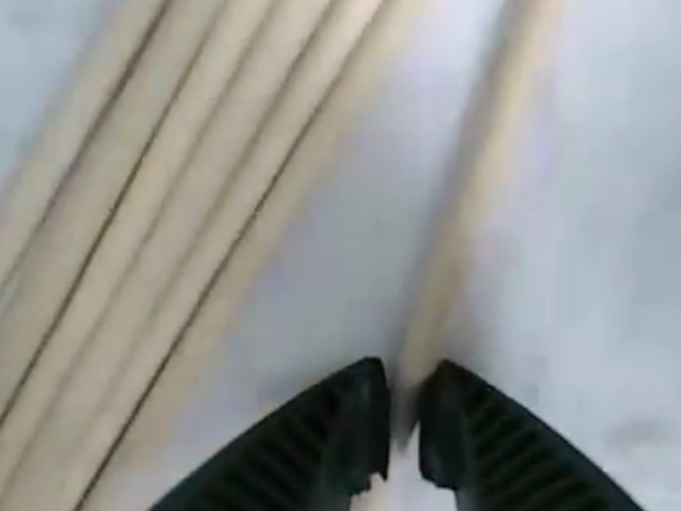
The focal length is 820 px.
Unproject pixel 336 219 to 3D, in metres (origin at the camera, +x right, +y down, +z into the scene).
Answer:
(-0.001, -0.006, 0.133)

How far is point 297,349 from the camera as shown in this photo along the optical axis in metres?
0.139

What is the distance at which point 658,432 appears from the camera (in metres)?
0.131

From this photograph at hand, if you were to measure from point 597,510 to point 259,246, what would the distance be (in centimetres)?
6.7

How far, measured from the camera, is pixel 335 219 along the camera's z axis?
5.23 inches

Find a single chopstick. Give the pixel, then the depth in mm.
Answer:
[512, 71], 123 mm

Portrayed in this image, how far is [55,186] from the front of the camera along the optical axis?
13.7 cm

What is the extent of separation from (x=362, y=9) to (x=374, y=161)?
2.3 centimetres

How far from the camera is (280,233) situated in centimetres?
13.4

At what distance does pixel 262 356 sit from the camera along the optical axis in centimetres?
14.0

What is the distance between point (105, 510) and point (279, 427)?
0.054 metres

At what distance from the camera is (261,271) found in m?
0.136

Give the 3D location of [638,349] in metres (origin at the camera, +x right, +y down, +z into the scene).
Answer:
(0.048, 0.015, 0.129)

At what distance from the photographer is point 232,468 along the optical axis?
10.6 centimetres

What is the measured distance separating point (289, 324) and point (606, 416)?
0.179ft
